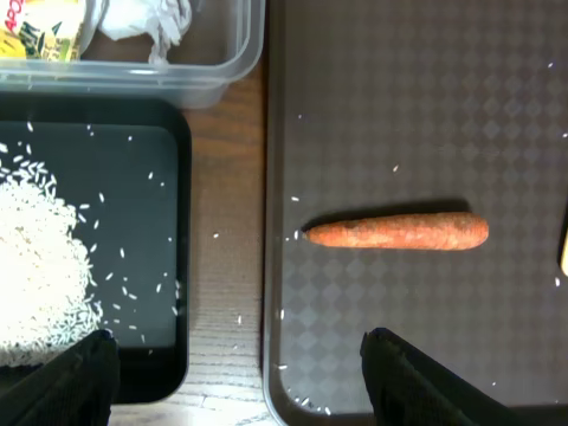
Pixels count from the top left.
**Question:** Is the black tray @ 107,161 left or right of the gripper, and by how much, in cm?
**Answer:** 8.9 centimeters left, approximately.

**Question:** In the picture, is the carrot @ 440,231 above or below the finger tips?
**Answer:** The carrot @ 440,231 appears above the finger tips in the picture.

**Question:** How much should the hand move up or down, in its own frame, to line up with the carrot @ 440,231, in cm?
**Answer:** The gripper should go 5.5 centimeters down.

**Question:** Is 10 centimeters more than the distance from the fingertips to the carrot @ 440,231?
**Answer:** No

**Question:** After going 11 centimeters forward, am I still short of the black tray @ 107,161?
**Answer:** Yes

